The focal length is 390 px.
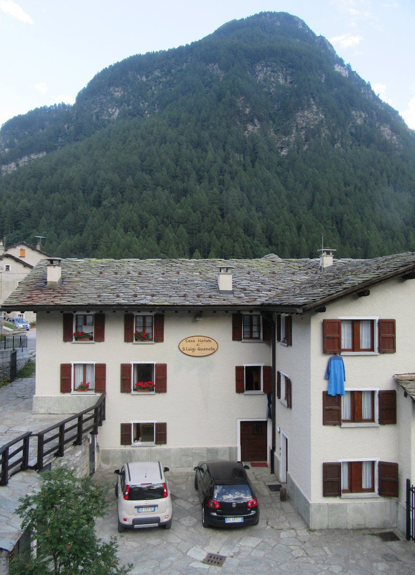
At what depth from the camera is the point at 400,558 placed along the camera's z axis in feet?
34.3

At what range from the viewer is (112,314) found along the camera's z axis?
16.6 m

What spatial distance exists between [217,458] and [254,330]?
18.3ft

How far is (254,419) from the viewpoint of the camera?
54.9 feet

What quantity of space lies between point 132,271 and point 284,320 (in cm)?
808

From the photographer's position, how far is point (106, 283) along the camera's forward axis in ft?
58.0

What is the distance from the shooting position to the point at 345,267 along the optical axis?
16.0 meters

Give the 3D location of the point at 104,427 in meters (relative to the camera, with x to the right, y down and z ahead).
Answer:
(-4.30, 5.85, 16.31)

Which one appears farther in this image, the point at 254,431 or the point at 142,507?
the point at 254,431

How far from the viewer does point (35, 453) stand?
11805mm

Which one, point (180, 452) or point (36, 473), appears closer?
point (36, 473)

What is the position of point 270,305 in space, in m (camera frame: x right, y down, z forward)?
(2.41, 0.69, 14.89)

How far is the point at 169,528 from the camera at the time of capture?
38.9ft

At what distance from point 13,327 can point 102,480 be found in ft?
133

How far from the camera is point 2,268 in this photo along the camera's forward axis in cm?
5556

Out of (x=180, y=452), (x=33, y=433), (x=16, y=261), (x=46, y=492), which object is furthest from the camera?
(x=16, y=261)

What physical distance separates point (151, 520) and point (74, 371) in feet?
24.3

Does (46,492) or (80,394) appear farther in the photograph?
(80,394)

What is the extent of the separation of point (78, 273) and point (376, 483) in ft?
49.1

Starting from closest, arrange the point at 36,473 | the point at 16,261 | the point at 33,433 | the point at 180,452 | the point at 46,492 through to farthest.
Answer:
the point at 46,492 → the point at 36,473 → the point at 33,433 → the point at 180,452 → the point at 16,261

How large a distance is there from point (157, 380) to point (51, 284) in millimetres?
6417

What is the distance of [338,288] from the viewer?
1215 cm

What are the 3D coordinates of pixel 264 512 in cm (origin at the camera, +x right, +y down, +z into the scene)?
(190, 749, 1295)
